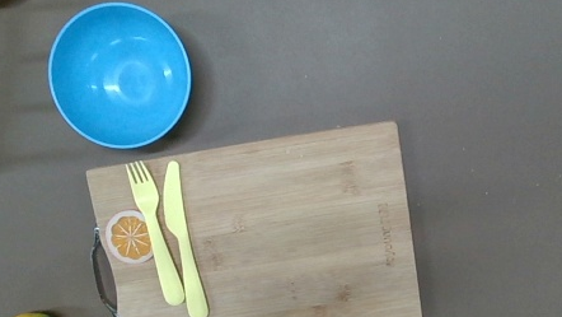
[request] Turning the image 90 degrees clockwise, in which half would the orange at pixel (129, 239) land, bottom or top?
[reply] top
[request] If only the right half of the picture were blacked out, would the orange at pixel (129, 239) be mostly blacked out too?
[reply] no
